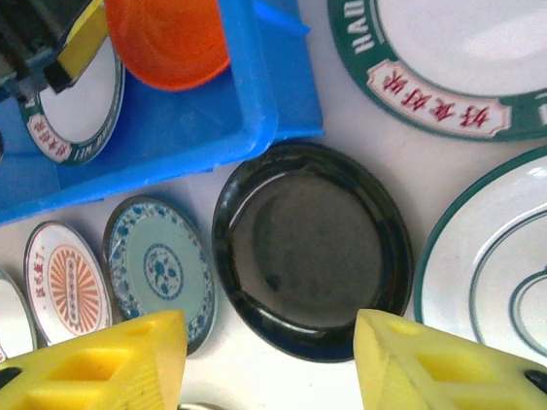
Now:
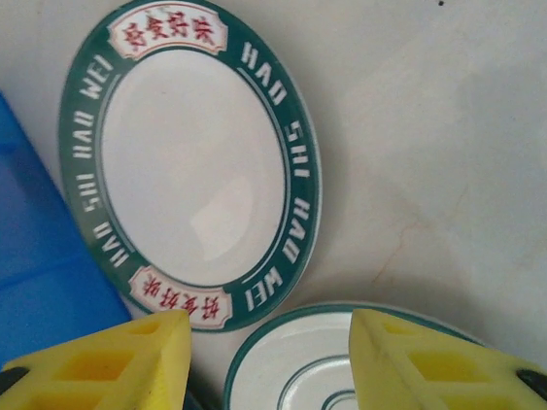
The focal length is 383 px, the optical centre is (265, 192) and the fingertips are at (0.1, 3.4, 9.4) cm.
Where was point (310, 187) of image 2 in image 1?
out of view
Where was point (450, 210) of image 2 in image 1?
out of view
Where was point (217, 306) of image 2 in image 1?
[485, 116]
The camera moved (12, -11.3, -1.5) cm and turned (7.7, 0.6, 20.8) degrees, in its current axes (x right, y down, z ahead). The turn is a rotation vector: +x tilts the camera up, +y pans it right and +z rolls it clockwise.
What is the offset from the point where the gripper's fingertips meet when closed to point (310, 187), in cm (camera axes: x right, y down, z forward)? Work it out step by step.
Same point in image 1: out of view, so can't triangulate
Depth by eye ≈ 16.7 cm
Right of the camera = (x − centre x) × depth / focal length = (310 − 265) × 16.7 / 383 = 2.0 cm
Down from the camera = (y − centre y) × depth / focal length = (187 − 192) × 16.7 / 383 = -0.2 cm
Offset = (right, down, depth) − fingertips = (2.0, -0.2, 16.7) − (0.1, 3.4, 9.4) = (1.9, -3.6, 7.3) cm
Between the fingers? no
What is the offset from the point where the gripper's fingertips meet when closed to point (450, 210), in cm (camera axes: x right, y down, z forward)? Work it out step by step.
Same point in image 1: out of view, so can't triangulate
Depth by eye ≈ 15.6 cm
Right of the camera = (x − centre x) × depth / focal length = (450 − 265) × 15.6 / 383 = 7.5 cm
Down from the camera = (y − centre y) × depth / focal length = (210 − 192) × 15.6 / 383 = 0.7 cm
Offset = (right, down, depth) − fingertips = (7.5, 0.7, 15.6) − (0.1, 3.4, 9.4) = (7.4, -2.7, 6.2) cm
Between the fingers? no
